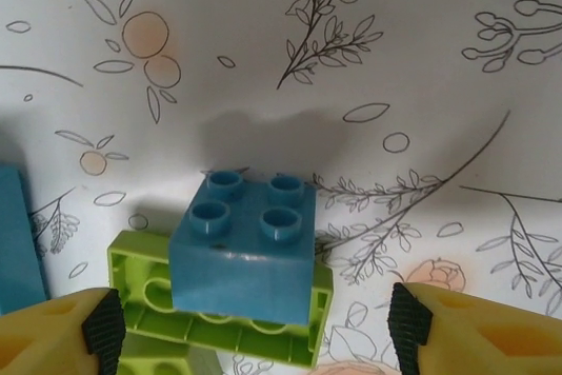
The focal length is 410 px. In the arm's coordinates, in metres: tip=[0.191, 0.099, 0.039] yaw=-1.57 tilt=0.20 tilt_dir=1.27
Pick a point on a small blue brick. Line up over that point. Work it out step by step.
Small blue brick: pixel (246, 253)
Where the gripper would land: (256, 303)
Gap right in the picture ≈ -0.002 m
Gap up in the picture ≈ 0.015 m
Picture right, in the arm's axes = (cos(yaw), sin(yaw)) = (cos(-1.57), sin(-1.57)) = (0.001, -1.000)
Picture up, in the arm's axes = (-sin(yaw), cos(yaw)) = (1.000, 0.001)
Move = gap right × picture right + gap up × picture up = -0.002 × (0.001, -1.000) + 0.015 × (1.000, 0.001) = (0.015, 0.002) m
Target = tip + move = (0.191, 0.099) + (0.015, 0.002) = (0.206, 0.101) m
Length of the move = √(0.015² + 0.002²) = 0.015 m
Lined up already (within 0.02 m)? 0.015 < 0.02, so yes
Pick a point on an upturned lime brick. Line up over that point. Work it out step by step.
Upturned lime brick: pixel (227, 327)
Where the gripper would land: (256, 303)
Gap right in the picture ≈ -0.013 m
Gap up in the picture ≈ -0.032 m
Picture right, in the arm's axes = (cos(yaw), sin(yaw)) = (cos(-1.57), sin(-1.57)) = (0.001, -1.000)
Picture up, in the arm's axes = (-sin(yaw), cos(yaw)) = (1.000, 0.001)
Move = gap right × picture right + gap up × picture up = -0.013 × (0.001, -1.000) + (-0.032) × (1.000, 0.001) = (-0.032, 0.013) m
Target = tip + move = (0.191, 0.099) + (-0.032, 0.013) = (0.159, 0.112) m
Length of the move = √((-0.032)² + 0.013²) = 0.035 m
Lined up already (within 0.02 m)? 0.035 ≥ 0.02, so no
